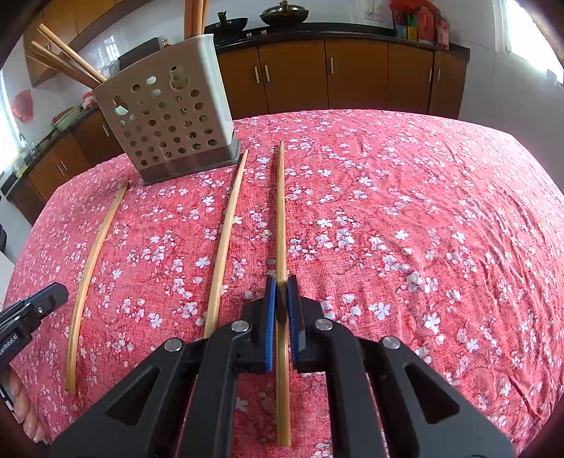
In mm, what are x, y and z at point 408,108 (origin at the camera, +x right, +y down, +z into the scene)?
(904, -860, 1189)

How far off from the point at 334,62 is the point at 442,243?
130.9 cm

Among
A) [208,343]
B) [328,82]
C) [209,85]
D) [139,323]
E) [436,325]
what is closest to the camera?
[208,343]

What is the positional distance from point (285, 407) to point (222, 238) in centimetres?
12.1

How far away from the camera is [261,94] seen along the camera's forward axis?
1125 millimetres

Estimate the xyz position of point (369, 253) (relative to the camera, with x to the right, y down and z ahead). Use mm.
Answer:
(60, 17, 139)

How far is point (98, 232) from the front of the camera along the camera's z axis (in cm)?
18.7

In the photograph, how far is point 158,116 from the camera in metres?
0.171

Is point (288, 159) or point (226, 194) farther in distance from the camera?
point (288, 159)

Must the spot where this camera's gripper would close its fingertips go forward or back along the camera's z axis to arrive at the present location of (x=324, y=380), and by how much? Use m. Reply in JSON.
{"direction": "back", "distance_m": 0.036}

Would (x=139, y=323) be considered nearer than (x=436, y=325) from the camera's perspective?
No

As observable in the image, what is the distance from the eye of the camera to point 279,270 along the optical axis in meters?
0.135

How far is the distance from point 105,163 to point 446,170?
1.882ft

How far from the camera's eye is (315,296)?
0.126m

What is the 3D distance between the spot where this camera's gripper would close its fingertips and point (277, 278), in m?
0.007

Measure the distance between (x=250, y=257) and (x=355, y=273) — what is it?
0.233 feet

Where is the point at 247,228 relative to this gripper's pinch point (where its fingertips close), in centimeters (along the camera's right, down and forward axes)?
(-2.7, -3.7, 3.7)

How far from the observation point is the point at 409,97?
1114mm

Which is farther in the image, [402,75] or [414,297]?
[402,75]

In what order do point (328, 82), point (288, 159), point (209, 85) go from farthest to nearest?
point (328, 82) → point (288, 159) → point (209, 85)

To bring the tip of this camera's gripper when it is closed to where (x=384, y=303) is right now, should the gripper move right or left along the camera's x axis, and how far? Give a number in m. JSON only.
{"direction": "right", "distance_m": 0.061}

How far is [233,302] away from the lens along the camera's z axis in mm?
128

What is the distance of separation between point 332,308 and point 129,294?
152mm

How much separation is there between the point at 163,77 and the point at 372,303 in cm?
24.3

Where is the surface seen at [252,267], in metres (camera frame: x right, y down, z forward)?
(-0.019, 0.026, 0.144)

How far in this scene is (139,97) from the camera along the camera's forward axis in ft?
0.483

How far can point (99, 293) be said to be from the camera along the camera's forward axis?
5.52 inches
